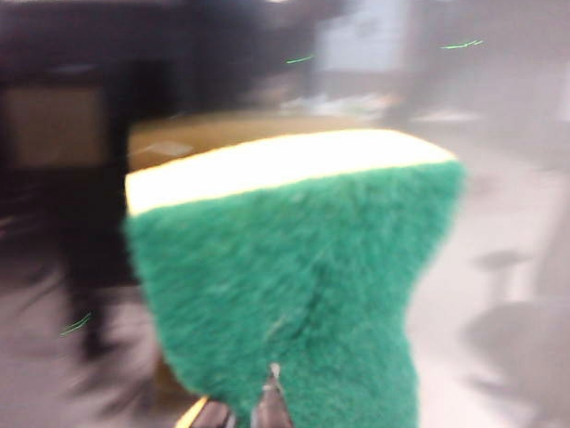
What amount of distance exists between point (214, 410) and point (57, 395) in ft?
2.599

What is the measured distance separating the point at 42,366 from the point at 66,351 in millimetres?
45

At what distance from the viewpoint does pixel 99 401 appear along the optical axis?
718 millimetres

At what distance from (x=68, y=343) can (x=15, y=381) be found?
0.327ft

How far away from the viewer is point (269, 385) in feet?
0.283

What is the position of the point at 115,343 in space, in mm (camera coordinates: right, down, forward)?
(-335, 255, 838)

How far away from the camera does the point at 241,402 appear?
0.275 feet

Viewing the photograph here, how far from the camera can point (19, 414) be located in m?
0.690

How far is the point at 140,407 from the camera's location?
0.713 metres

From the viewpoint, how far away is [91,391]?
2.409ft

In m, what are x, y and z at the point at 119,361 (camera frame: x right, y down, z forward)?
(-0.310, 0.276, 0.794)

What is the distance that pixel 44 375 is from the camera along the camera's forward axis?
0.760 meters

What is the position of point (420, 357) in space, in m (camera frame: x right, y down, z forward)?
(0.277, 0.294, 0.863)

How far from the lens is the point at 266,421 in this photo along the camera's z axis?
7.8 centimetres

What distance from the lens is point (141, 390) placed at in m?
0.741
